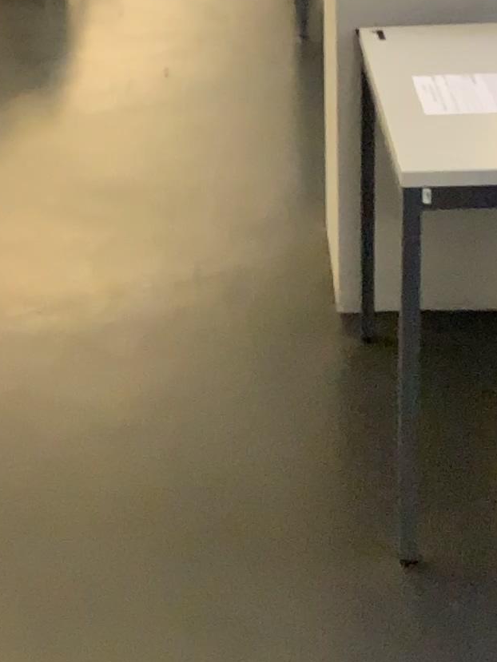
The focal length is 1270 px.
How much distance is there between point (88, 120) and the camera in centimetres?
434

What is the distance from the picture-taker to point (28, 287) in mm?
3245

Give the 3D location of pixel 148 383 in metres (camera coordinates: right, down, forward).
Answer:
(-0.22, 0.11, 2.83)

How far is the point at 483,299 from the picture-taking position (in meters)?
2.95

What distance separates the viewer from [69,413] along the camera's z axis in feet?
8.96

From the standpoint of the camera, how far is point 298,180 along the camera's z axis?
3.81 m

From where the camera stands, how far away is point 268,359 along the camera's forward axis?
290 centimetres

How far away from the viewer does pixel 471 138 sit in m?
2.07

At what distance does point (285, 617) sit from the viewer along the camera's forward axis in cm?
217

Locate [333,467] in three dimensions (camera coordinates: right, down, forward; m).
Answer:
(0.17, 0.26, 2.54)

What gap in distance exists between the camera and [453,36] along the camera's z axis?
2506mm
